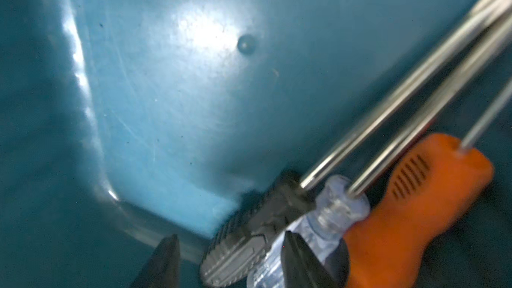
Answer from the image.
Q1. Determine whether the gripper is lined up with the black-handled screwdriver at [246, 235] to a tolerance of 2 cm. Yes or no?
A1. yes

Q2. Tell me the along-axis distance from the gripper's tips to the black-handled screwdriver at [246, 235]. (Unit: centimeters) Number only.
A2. 1.1

